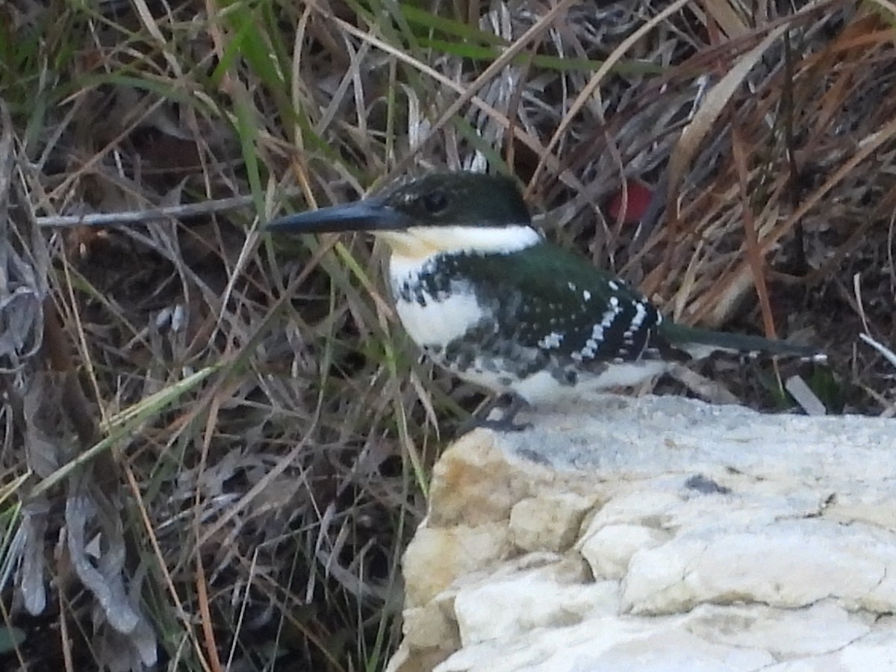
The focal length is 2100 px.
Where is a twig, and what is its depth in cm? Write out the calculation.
Position in the image: (145, 214)
Edge pixels: (37, 225), (251, 203)
Apparent size = √((251 - 37)² + (225 - 203)²) = 215 px
True size ≈ 7.6 cm
Depth = focal length · true size / apparent size = 2100 · 7.6 / 215 = 74.2 cm
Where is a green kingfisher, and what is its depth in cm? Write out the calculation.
Position in the image: (514, 293)
Edge pixels: (272, 221), (823, 355)
Apparent size = √((823 - 272)² + (355 - 221)²) = 567 px
True size ≈ 18.2 cm
Depth = focal length · true size / apparent size = 2100 · 18.2 / 567 = 67.4 cm
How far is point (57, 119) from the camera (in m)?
0.795
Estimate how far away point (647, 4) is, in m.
0.822
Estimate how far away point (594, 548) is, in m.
0.570
